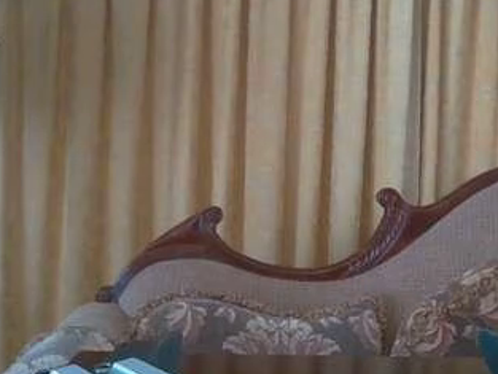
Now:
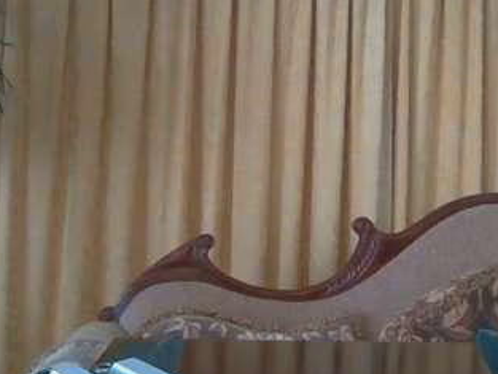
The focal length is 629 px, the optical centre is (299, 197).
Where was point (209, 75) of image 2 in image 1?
[218, 30]
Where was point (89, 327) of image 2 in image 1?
[88, 307]
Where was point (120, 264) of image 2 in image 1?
[124, 238]
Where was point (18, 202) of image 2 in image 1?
[13, 170]
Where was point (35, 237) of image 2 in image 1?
[32, 208]
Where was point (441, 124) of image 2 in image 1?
[475, 85]
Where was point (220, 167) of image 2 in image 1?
[231, 132]
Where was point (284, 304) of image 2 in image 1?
[300, 285]
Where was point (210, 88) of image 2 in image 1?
[220, 44]
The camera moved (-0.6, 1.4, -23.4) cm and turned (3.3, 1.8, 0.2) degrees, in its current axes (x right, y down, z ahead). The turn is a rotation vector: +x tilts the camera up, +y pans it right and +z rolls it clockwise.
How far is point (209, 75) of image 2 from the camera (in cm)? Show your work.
Same point in image 1: (218, 30)
Lens distortion: small
With the camera's turn undone = (218, 30) rotated by (-3.3, -1.8, -0.2) degrees = (199, 68)
Shift in x = 199 - 209 = -10 px
Pixels from centre = 199 - 299 = -100 px
Depth = (focal length * move right - pixels from centre * move ahead) / shift = (629 * (-0.6) - (-100) * (-23.4)) / (-10) = (-377.4 - 2340) / (-10) = -2717.4 / (-10) = 271.7 cm
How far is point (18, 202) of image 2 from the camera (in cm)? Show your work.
Same point in image 1: (13, 170)
Lens distortion: small
With the camera's turn undone = (13, 170) rotated by (-3.3, -1.8, -0.2) degrees = (-11, 207)
Shift in x = -11 - 18 = -29 px
Pixels from centre = -11 - 299 = -310 px
Depth = (focal length * move right - pixels from centre * move ahead) / shift = (629 * (-0.6) - (-310) * (-23.4)) / (-29) = (-377.4 - 7254) / (-29) = -7631.4 / (-29) = 263.2 cm
